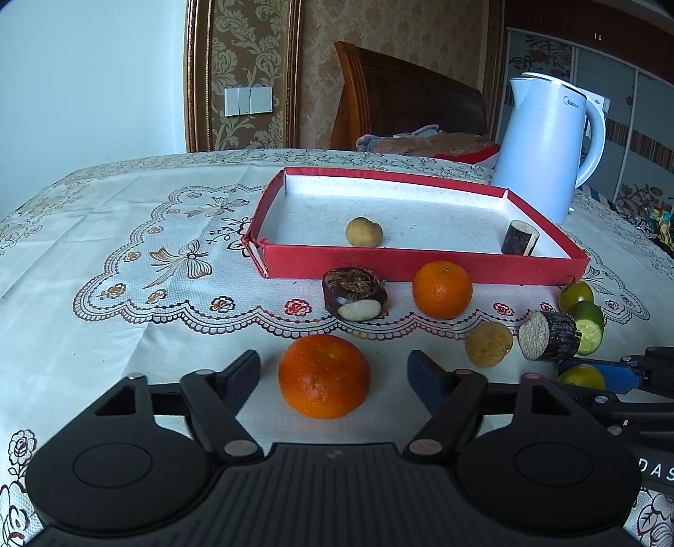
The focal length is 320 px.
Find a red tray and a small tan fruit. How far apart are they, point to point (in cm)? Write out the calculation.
Red tray: at (421, 263), depth ~ 22.5 cm
Small tan fruit: at (363, 232), depth ~ 26.4 cm
Gap in the image plane ~ 4.8 cm
Depth gap = 26.4 - 22.5 = 3.9 cm
Distance = sqrt(gap in the image plane**2 + depth gap**2) = sqrt(4.8**2 + 3.9**2) = 6.2 cm
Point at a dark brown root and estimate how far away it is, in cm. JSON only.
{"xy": [354, 295], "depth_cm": 19.3}
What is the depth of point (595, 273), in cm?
28.6
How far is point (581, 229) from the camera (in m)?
0.407
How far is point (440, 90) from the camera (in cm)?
158.2
